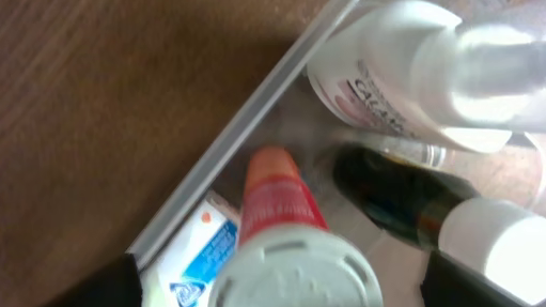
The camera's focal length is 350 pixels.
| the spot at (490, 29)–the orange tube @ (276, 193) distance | 6.8 centimetres |
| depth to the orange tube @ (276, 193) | 10.3 centimetres |
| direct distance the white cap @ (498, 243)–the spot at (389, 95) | 5.3 centimetres |
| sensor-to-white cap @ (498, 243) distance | 9.5 centimetres |
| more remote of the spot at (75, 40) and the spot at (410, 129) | The spot at (75, 40) |
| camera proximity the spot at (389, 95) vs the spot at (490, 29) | The spot at (490, 29) |
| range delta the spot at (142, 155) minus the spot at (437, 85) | 11.0 centimetres |
